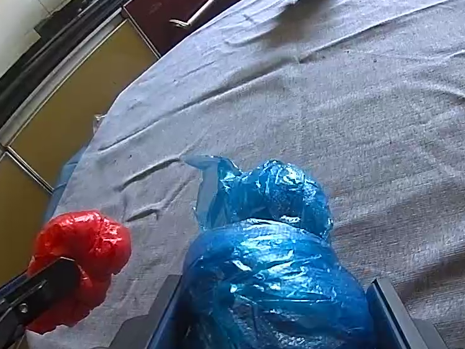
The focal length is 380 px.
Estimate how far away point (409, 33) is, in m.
0.355
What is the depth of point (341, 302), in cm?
10.2
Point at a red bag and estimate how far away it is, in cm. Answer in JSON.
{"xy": [97, 242], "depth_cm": 19.2}
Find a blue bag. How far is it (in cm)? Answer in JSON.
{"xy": [279, 337], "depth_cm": 9.5}
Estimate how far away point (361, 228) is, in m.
0.235
